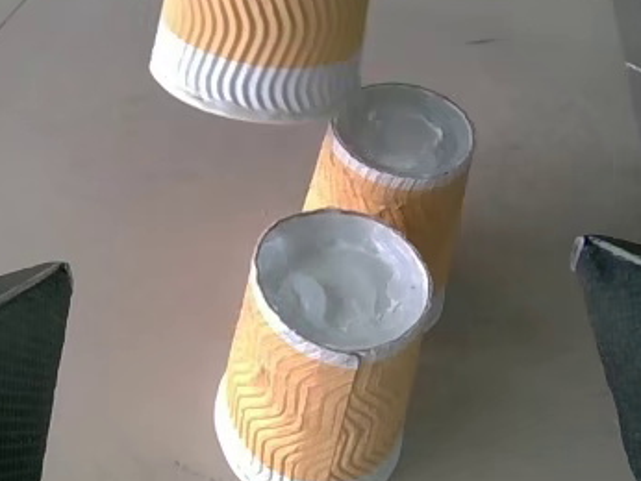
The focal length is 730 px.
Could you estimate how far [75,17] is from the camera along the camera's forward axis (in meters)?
0.419

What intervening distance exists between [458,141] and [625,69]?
241 mm

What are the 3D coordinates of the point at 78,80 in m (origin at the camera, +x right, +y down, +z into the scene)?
(-0.129, -0.086, 0.382)

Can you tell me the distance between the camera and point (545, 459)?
26.5 cm

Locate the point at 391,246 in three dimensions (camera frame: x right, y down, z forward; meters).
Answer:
(0.020, 0.002, 0.217)

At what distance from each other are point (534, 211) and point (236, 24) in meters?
0.188

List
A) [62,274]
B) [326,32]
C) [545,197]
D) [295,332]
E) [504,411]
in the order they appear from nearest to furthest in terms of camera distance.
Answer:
[62,274]
[295,332]
[326,32]
[504,411]
[545,197]

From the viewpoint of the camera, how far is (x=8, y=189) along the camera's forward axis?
0.321 meters

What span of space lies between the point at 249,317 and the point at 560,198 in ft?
0.673

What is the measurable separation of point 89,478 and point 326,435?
82 mm

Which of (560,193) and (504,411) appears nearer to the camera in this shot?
(504,411)

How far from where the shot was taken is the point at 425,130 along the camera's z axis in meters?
0.258

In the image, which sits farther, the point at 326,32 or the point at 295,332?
the point at 326,32

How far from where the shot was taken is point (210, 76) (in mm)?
236

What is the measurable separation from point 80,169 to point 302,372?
18.5 cm

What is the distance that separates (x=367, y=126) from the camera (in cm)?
25.4

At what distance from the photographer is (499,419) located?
275 millimetres

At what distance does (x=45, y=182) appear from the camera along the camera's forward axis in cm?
32.7

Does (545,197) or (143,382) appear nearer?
(143,382)

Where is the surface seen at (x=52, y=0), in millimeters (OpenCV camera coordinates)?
(-161, -145, 428)

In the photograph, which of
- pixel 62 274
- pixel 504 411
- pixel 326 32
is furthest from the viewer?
pixel 504 411

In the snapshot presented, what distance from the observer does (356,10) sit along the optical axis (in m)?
0.242

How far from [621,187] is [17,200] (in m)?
0.289
